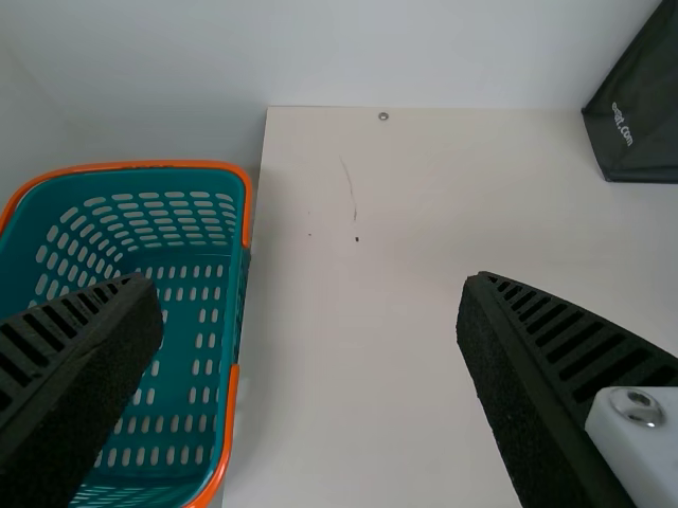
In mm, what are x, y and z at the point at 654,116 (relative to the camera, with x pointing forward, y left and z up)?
(481, -370, 154)

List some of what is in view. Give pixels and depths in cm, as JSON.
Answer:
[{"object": "basket", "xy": [127, 166], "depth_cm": 52.4}]

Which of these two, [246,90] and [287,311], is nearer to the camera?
[287,311]

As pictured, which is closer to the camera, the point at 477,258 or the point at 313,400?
the point at 313,400

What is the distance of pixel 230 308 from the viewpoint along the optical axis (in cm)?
40.0

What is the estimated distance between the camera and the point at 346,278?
492 millimetres

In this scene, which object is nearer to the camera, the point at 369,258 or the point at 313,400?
the point at 313,400

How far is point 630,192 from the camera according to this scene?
54.9 cm

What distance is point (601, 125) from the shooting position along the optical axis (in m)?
0.577

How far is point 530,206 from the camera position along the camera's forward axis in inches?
21.24

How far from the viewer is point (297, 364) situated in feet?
1.460

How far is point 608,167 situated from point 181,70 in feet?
1.960

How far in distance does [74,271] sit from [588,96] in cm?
76.3

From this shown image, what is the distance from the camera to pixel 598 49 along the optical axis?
532mm

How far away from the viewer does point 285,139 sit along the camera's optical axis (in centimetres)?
59.4

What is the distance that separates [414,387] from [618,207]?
1.197ft

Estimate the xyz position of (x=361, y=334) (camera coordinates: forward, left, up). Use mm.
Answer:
(460, -25, -97)

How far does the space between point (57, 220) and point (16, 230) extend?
0.058 metres
